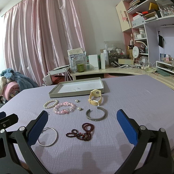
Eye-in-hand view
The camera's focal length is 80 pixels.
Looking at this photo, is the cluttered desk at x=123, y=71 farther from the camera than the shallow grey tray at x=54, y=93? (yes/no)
yes
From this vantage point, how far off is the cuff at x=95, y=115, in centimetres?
Somewhere near 26.6 cm.
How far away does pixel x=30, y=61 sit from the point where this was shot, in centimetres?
About 109.2 cm.
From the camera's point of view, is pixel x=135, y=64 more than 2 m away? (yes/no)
no
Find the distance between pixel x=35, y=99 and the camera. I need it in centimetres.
Maybe 43.3 cm.
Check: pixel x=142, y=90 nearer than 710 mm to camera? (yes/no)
yes
